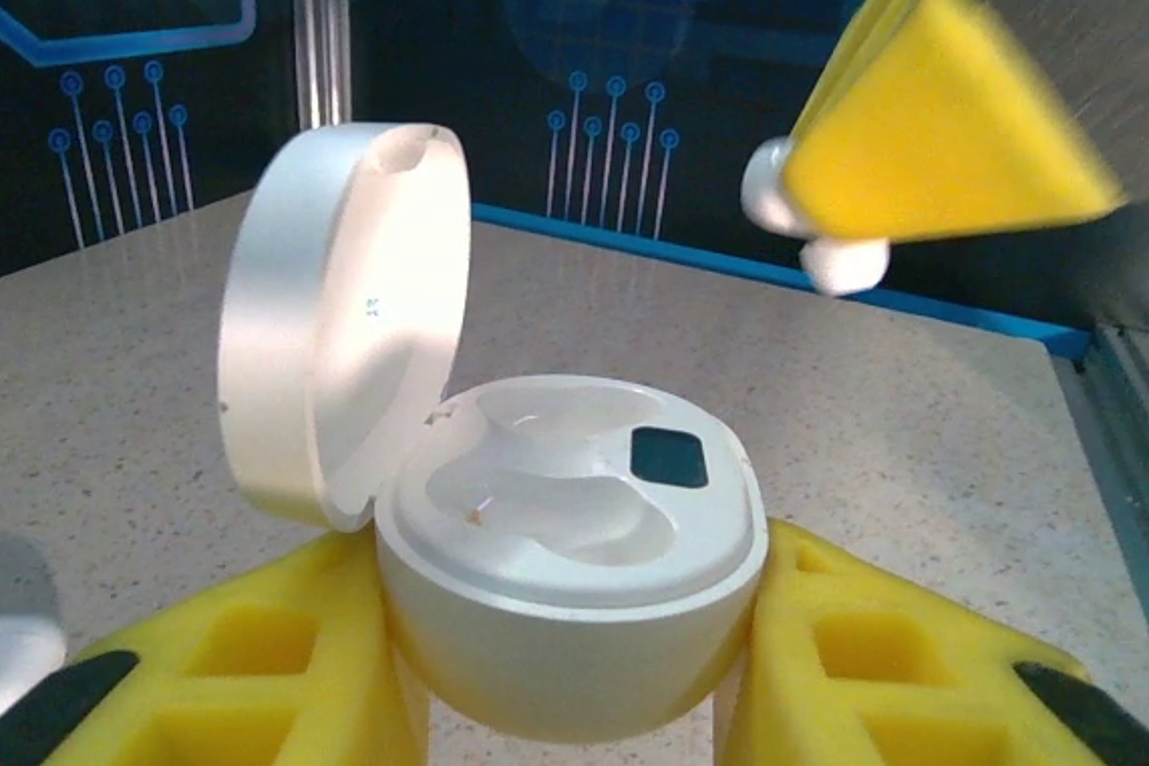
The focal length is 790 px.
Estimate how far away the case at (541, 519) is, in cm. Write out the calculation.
Actual span ≈ 5.9 cm
Opposite edges: (249, 208), (705, 693)
Span in the image = √((705 − 249)² + (693 − 208)²) = 666 px
Depth = focal length × actual span / span in the image = 790 × 5.9 / 666 = 7.0 cm
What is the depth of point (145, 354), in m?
0.47
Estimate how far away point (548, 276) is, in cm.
62.5
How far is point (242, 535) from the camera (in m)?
0.34
